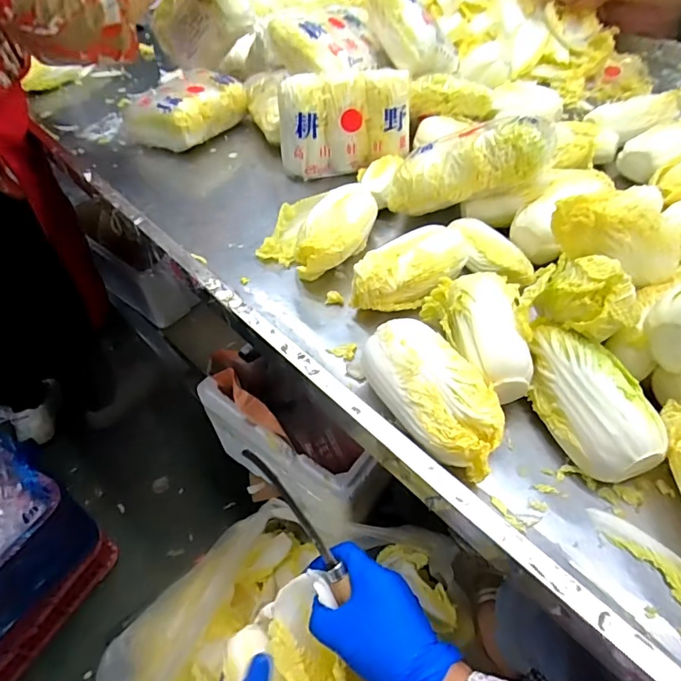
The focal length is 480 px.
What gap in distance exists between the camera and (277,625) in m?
0.40

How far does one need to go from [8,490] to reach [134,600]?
14.31 inches

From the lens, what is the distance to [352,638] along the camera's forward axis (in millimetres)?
368

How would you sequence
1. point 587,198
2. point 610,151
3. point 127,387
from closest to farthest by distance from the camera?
point 587,198, point 610,151, point 127,387

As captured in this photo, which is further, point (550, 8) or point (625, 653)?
point (550, 8)

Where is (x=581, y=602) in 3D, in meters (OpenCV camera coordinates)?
(0.161, 0.175, 0.324)

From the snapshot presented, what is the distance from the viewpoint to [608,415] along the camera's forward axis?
14.97 inches

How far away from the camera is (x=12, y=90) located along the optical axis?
0.75 m

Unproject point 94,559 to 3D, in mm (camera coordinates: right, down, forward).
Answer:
(-554, 494, 1090)

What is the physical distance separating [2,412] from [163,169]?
0.64m

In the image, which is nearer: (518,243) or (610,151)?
(518,243)

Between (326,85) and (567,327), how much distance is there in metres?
0.46

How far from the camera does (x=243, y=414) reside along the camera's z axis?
841 mm

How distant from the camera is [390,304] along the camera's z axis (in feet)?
1.71

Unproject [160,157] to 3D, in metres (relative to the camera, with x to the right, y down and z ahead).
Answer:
(-0.296, -0.302, 0.799)

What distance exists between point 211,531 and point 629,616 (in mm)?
1021

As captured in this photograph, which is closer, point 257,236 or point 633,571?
point 633,571

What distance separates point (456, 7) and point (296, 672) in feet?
4.27

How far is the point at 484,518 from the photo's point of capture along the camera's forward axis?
1.197 ft

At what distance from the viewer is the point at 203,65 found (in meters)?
0.88

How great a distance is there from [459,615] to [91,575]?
0.83 m

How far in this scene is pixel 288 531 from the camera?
0.95 metres

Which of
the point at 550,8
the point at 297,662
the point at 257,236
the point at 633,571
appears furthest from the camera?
the point at 550,8
